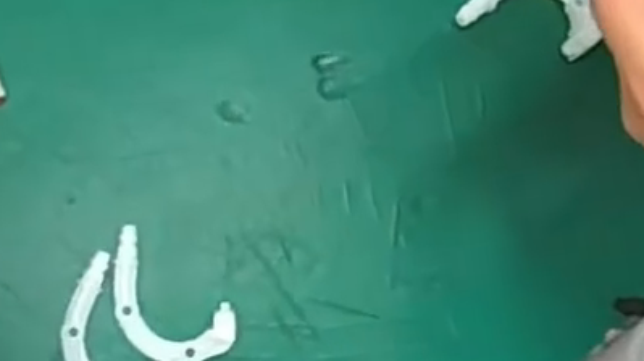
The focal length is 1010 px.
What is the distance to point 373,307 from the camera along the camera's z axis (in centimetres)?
57.3

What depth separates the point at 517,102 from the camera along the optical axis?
0.618 metres

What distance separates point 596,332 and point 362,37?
217mm

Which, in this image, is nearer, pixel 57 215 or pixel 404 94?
pixel 57 215

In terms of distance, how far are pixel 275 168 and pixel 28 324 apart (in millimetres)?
164

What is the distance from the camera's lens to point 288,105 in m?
0.589

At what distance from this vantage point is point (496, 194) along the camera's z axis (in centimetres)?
61.1

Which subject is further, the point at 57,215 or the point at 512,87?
the point at 512,87

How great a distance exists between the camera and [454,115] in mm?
609

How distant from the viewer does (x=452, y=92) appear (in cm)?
60.9

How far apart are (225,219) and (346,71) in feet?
0.372

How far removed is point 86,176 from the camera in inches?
21.94

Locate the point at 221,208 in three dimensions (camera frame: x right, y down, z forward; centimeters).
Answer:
(-5.7, 1.6, 57.0)

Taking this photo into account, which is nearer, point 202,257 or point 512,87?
point 202,257

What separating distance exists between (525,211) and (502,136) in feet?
0.153

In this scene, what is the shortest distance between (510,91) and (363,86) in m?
0.089

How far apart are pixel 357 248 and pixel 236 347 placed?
89 mm

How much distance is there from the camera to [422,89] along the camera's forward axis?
0.604 m

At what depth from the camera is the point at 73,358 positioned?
20.92 inches

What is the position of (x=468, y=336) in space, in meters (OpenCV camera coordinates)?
(0.083, 0.089, 0.590)

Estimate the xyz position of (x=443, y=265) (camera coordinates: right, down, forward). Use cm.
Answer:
(6.9, 4.9, 59.4)
